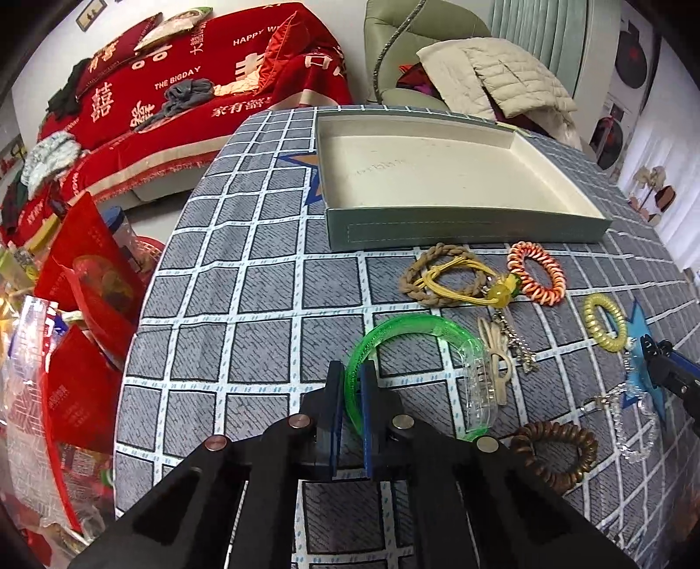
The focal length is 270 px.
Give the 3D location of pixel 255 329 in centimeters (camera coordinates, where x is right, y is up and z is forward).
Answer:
(-5.4, -1.7, 14.3)

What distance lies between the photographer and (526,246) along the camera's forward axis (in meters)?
0.173

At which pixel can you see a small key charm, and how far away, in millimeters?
[502,350], 134 millimeters

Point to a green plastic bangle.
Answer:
(415,327)

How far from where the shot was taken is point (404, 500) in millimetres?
95

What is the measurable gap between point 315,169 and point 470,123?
230mm

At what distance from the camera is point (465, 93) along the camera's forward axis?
1.784 feet

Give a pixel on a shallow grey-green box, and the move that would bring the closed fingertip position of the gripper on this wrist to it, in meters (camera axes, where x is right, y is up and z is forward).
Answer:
(437,174), offset (0.083, 0.157, 0.105)

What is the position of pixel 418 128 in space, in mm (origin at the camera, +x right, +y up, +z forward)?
(83, 218, 288)

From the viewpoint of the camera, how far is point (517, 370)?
0.425 ft

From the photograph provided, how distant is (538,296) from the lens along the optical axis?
0.492ft

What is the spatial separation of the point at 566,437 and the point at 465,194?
0.208 m

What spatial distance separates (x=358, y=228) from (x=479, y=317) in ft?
0.294

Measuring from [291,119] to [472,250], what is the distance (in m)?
0.342

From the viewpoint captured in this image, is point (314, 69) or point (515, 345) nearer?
point (515, 345)

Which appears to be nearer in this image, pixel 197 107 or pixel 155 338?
pixel 155 338

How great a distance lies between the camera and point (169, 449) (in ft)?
0.328

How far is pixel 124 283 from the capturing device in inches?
13.22

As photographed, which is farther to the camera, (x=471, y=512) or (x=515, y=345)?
(x=515, y=345)

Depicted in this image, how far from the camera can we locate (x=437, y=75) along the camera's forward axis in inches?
22.95
